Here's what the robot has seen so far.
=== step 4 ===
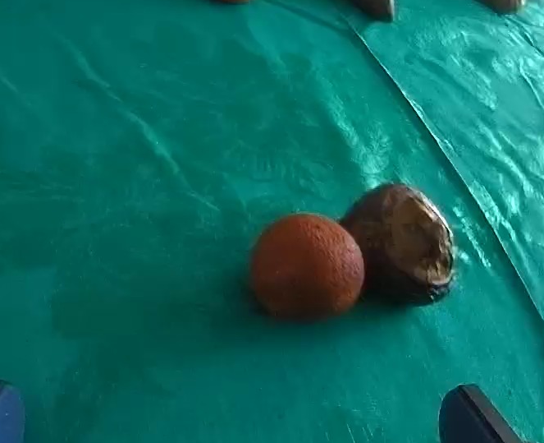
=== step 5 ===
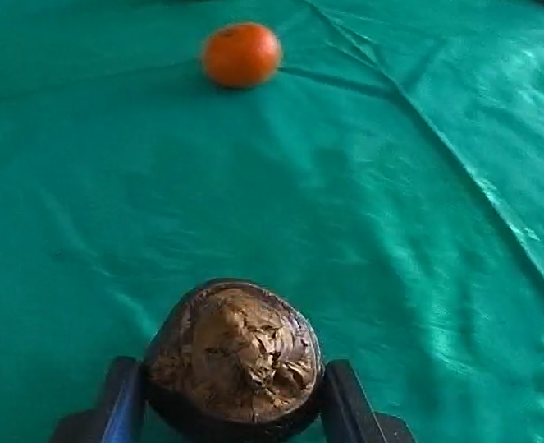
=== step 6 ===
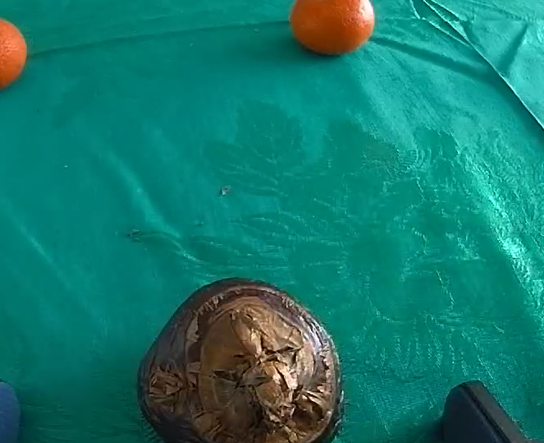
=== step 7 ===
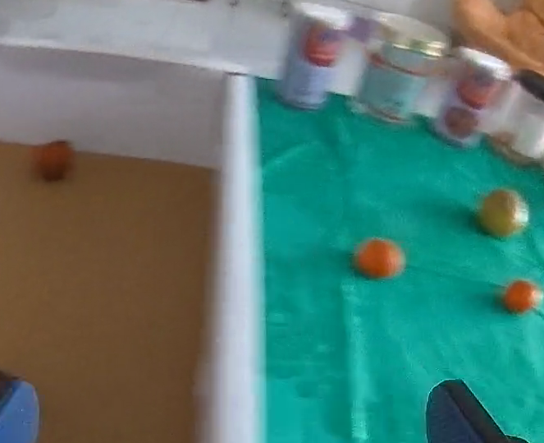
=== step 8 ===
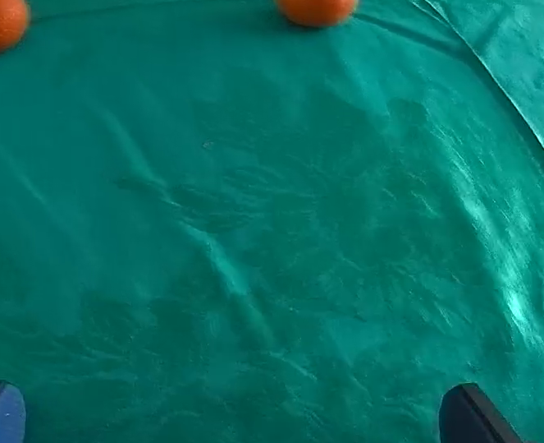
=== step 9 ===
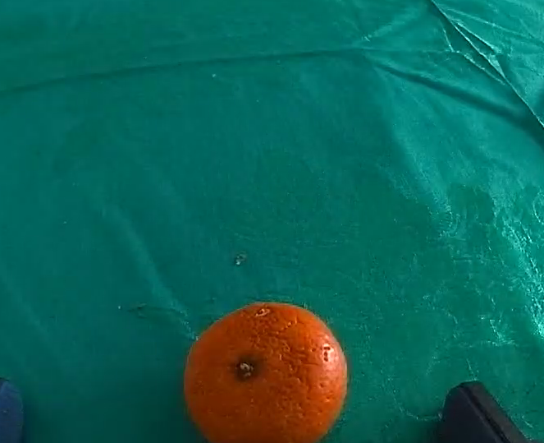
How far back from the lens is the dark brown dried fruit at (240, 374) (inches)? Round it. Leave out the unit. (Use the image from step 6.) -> 4
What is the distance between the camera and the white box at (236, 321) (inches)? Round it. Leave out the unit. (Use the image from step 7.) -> 9
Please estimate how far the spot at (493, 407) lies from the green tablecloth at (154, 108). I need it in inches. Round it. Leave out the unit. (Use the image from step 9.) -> 6
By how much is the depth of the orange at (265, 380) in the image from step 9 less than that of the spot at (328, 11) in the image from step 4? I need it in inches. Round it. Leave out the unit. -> 8
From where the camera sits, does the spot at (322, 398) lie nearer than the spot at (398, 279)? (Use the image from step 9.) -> Yes.
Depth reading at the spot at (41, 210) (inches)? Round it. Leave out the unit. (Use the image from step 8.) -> 6
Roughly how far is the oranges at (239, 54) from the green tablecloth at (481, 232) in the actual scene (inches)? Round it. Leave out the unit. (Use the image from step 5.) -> 5
